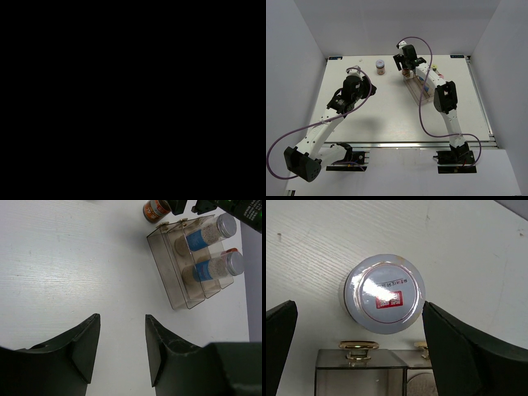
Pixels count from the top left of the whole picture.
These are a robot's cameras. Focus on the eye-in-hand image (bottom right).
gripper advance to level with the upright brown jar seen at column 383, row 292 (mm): 24
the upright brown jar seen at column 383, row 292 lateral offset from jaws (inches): 0.7 right
